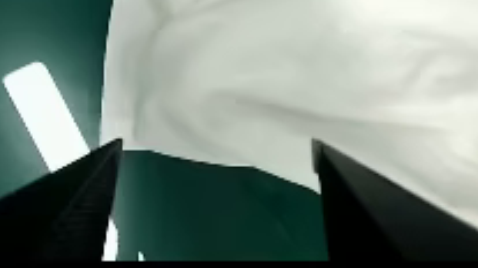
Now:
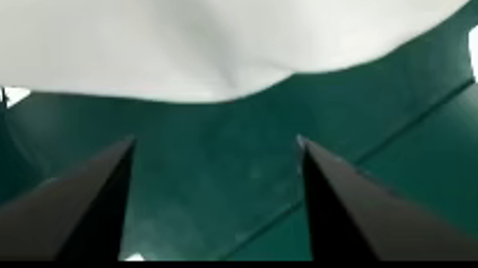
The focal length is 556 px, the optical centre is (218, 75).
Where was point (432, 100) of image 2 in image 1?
out of view
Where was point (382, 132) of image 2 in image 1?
out of view
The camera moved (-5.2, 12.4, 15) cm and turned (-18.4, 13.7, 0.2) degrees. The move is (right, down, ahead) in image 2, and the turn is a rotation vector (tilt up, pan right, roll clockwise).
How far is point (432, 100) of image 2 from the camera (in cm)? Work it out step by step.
Same point in image 1: out of view, so can't triangulate
Depth by eye ≈ 36.5 cm
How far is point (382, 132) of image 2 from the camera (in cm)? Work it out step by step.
Same point in image 1: out of view, so can't triangulate
Depth by eye ≈ 35.7 cm
